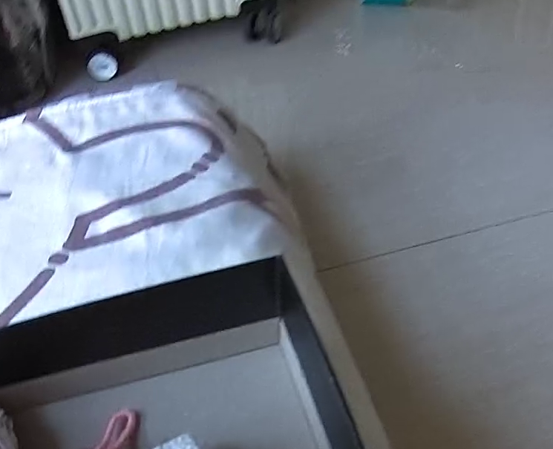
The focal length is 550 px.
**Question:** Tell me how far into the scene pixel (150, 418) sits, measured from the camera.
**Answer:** 25.9 cm, roughly.

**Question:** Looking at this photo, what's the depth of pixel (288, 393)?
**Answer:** About 26.9 cm from the camera.

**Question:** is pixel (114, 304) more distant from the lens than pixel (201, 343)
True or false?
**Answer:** false

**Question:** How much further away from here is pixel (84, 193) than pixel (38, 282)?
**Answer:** About 5.8 cm further away.

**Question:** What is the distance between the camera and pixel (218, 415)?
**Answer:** I'd say 26.0 cm.

